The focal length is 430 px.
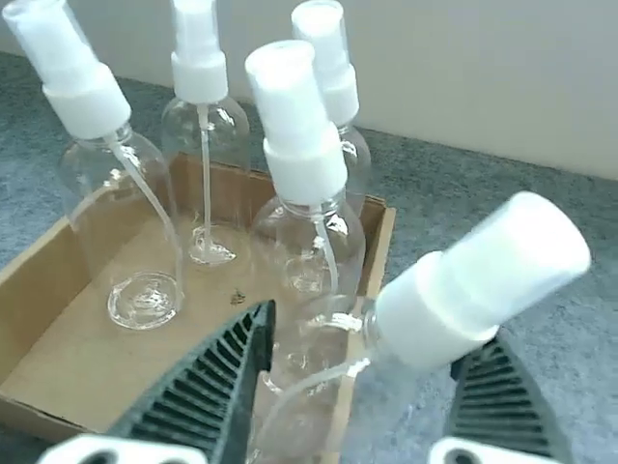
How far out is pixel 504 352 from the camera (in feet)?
0.318

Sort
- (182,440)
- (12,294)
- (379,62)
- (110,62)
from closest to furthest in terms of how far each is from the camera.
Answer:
(182,440), (12,294), (379,62), (110,62)

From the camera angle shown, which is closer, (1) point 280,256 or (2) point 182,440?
(2) point 182,440

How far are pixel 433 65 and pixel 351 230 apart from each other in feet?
0.810

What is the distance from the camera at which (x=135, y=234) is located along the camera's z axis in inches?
7.43

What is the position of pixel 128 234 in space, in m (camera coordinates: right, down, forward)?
(-0.082, 0.001, 0.186)

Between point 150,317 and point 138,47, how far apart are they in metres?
0.298

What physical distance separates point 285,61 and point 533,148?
32.5 cm

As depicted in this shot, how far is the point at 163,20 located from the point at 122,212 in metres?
0.283

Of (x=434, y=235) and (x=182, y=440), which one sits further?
(x=434, y=235)

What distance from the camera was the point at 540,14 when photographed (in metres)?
0.308

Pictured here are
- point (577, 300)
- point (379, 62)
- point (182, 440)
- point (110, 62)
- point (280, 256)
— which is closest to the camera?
point (182, 440)

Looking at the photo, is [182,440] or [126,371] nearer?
[182,440]

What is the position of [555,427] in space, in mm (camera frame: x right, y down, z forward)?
(43, 36, 80)

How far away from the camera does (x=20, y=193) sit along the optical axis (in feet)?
0.934

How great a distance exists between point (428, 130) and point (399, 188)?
0.288 ft

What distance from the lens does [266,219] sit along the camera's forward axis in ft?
0.491

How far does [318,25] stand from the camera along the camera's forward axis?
5.65 inches

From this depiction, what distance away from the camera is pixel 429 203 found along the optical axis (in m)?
0.318

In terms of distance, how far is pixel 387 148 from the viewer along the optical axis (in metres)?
0.369

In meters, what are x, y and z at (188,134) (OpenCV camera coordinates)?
(-0.059, -0.044, 0.196)

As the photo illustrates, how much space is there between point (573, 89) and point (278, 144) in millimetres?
308

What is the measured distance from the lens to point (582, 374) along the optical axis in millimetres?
219
